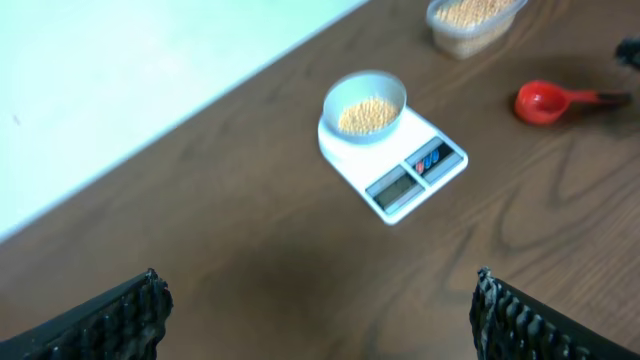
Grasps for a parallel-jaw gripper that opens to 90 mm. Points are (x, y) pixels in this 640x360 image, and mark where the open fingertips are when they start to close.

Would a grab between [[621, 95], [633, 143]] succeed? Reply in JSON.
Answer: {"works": false, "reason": "misses"}

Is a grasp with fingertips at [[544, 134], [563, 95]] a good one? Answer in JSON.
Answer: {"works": true}

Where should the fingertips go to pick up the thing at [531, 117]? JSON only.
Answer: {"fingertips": [[509, 103], [565, 122]]}

